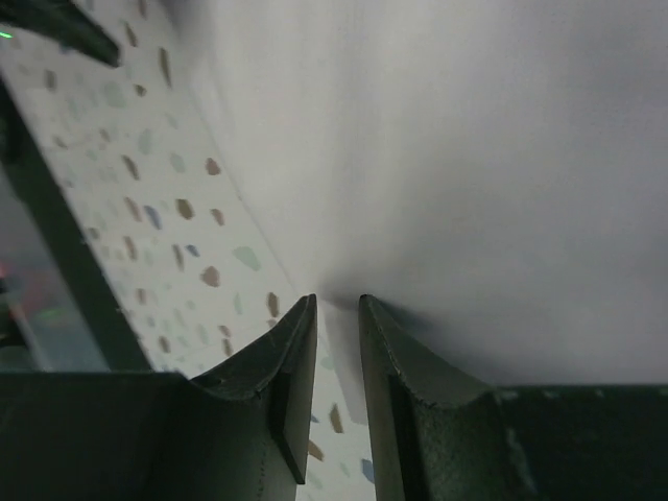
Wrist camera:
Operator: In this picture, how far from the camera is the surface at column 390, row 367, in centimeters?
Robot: 8
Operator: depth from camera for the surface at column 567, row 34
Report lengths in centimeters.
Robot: 9
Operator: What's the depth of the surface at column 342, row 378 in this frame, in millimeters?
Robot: 179
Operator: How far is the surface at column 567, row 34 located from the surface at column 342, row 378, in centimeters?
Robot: 14
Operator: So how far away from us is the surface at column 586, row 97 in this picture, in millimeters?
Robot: 88
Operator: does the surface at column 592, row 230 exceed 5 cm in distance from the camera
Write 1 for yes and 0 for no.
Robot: 1
